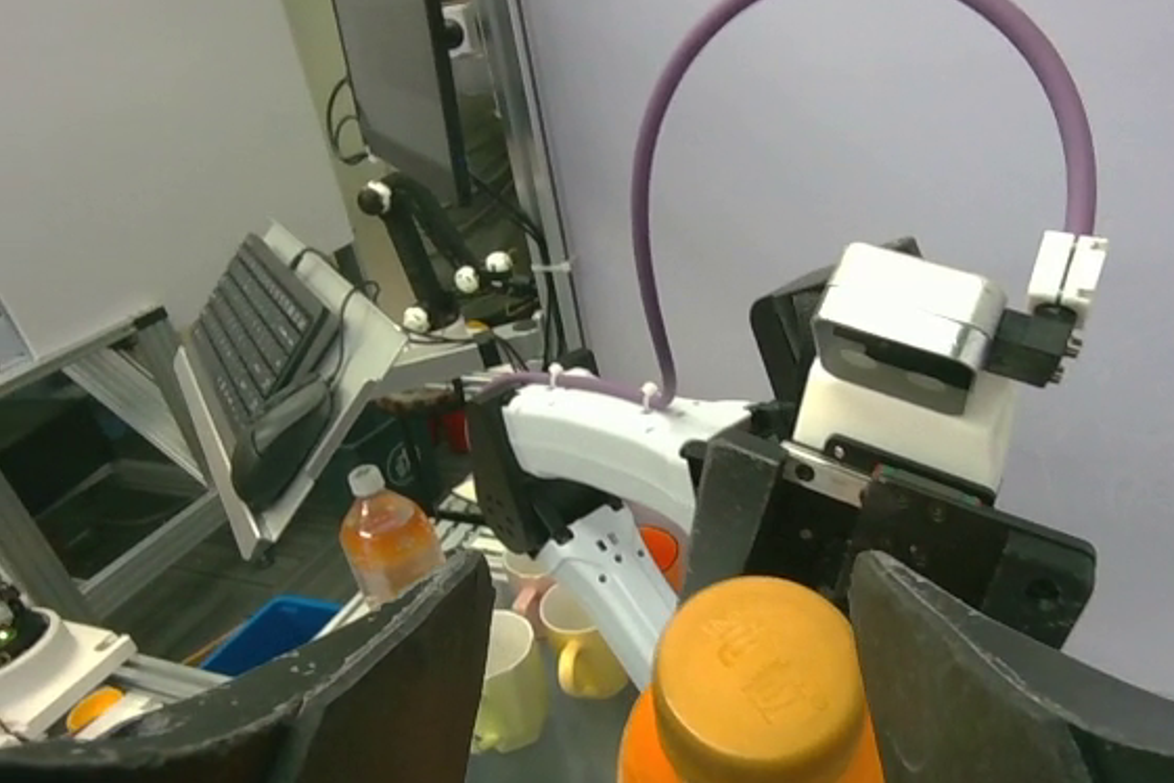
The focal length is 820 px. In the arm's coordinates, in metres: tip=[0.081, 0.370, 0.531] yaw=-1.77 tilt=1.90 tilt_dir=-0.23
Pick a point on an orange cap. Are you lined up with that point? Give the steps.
Orange cap: at (756, 683)
Going straight down, the gripper lands at: (669, 613)
Offset right in the image ≈ 0.014 m
Offset up in the image ≈ -0.015 m
Image right, in the arm's axes = (cos(yaw), sin(yaw)) = (cos(-1.77), sin(-1.77)) = (-0.198, -0.980)
Image up, in the arm's axes = (-sin(yaw), cos(yaw)) = (0.980, -0.198)
Move = offset right · image right + offset up · image up = 0.014 · (-0.198, -0.980) + (-0.015) · (0.980, -0.198) = (-0.017, -0.011) m
Target = tip + move = (0.081, 0.370) + (-0.017, -0.011) = (0.064, 0.359) m
Length of the move = √((-0.017)² + (-0.011)²) = 0.02025 m
Lined up (within 0.02 m)? 0.02025 ≥ 0.02, so no
